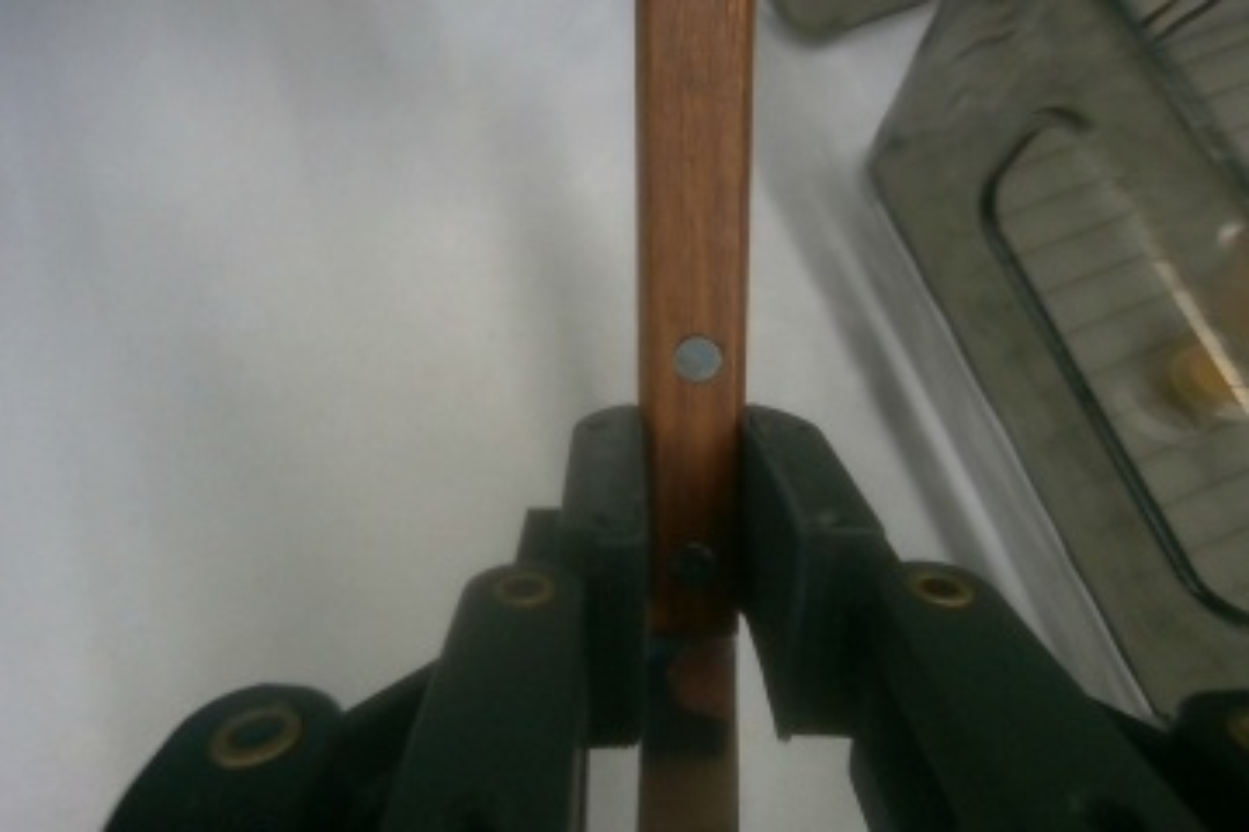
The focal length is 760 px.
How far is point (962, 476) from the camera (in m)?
0.162
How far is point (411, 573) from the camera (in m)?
0.158
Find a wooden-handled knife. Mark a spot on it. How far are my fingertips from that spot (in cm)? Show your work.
Where the fingertips would meet: at (683, 460), depth: about 11.2 cm
Wooden-handled knife: at (692, 261), depth: about 8.3 cm
Forward = object depth - fingertip depth = 8.3 - 11.2 = -2.9 cm
Right of the fingertips: about -0.1 cm
Down from the fingertips: about -2.4 cm
Total distance = sqrt(forward^2 + right^2 + down^2) = sqrt((-2.9)^2 + (-0.1)^2 + (-2.4)^2) = 3.8 cm
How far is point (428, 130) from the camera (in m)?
0.184
